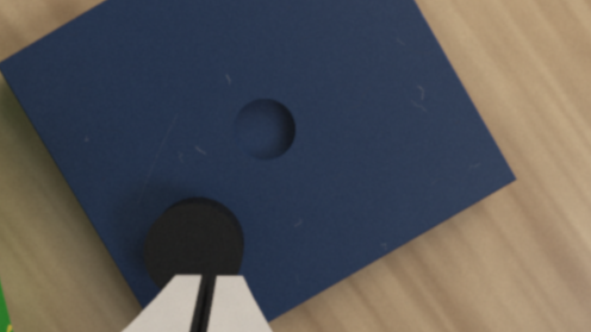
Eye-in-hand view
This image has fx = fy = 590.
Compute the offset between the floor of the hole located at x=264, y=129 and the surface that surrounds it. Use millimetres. 3 mm.
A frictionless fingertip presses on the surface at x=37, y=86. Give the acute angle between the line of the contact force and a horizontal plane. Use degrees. 90°.
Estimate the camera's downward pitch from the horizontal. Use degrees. 84°.
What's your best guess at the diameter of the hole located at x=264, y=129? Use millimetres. 14 mm.
